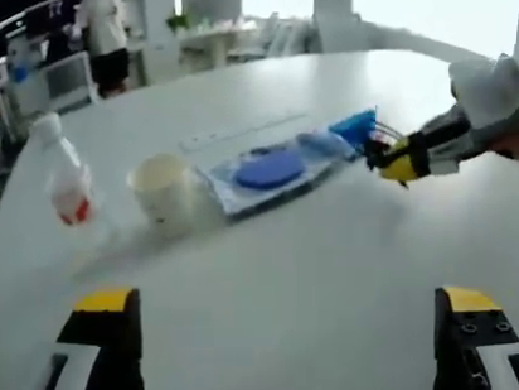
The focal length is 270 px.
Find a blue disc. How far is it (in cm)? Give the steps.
Location: (270, 172)
Opposite edges: (237, 182), (301, 161)
Size in the image = √((301 - 237)² + (182 - 161)²) = 67 px
Real size ≈ 10.1 cm
Distance = focal length · real size / size in the image = 270 · 10.1 / 67 = 40.7 cm
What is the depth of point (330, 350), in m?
0.19
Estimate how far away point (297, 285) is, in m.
0.24
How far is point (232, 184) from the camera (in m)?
0.37
